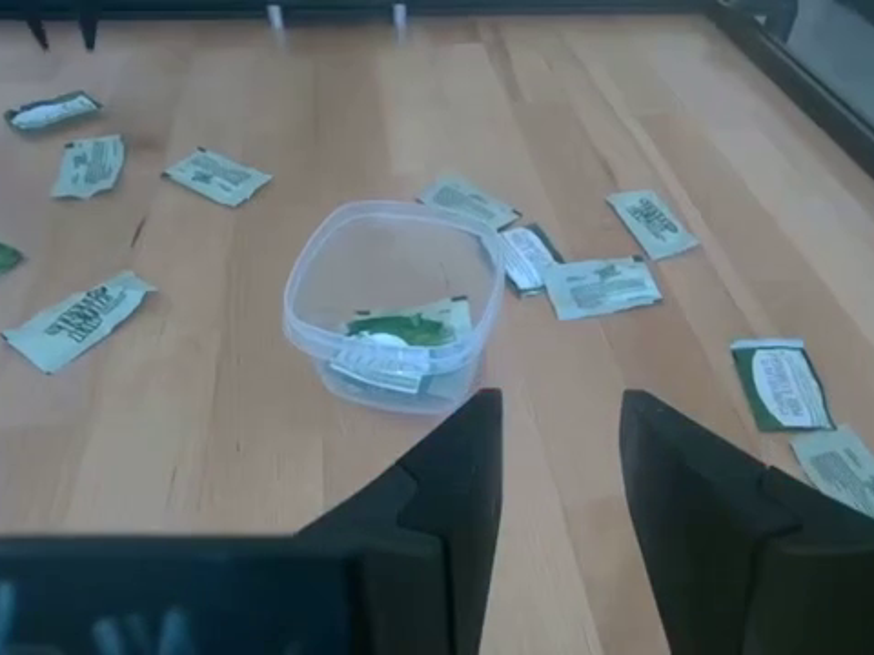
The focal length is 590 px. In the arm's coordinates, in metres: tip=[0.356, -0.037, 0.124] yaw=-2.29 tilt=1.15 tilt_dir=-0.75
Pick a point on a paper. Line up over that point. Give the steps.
Paper: pixel (663, 237)
Going straight down, the gripper lands at: (519, 647)
Gap right in the picture ≈ 0.088 m
Gap up in the picture ≈ 0.223 m
Picture right, in the arm's axes = (cos(yaw), sin(yaw)) = (cos(-2.29), sin(-2.29)) = (-0.659, -0.752)
Picture up, in the arm's axes = (-sin(yaw), cos(yaw)) = (0.752, -0.659)
Move = gap right · picture right + gap up · picture up = 0.088 · (-0.659, -0.752) + 0.223 · (0.752, -0.659) = (0.110, -0.213) m
Goal = tip + move = (0.356, -0.037) + (0.110, -0.213) = (0.466, -0.250) m
Length of the move = √(0.110² + (-0.213)²) = 0.240 m
Lined up to begin with (within 0.02 m)? 0.240 ≥ 0.02, so no
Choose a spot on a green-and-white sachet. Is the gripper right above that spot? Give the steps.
Green-and-white sachet: pixel (776, 373)
Going straight down, the gripper lands at: (519, 647)
Gap right in the picture ≈ 0.129 m
Gap up in the picture ≈ 0.123 m
Picture right, in the arm's axes = (cos(yaw), sin(yaw)) = (cos(-2.29), sin(-2.29)) = (-0.659, -0.752)
Picture up, in the arm's axes = (-sin(yaw), cos(yaw)) = (0.752, -0.659)
Move = gap right · picture right + gap up · picture up = 0.129 · (-0.659, -0.752) + 0.123 · (0.752, -0.659) = (0.007, -0.178) m
Goal = tip + move = (0.356, -0.037) + (0.007, -0.178) = (0.363, -0.215) m
Length of the move = √(0.007² + (-0.178)²) = 0.178 m
Lined up (within 0.02 m)? 0.178 ≥ 0.02, so no
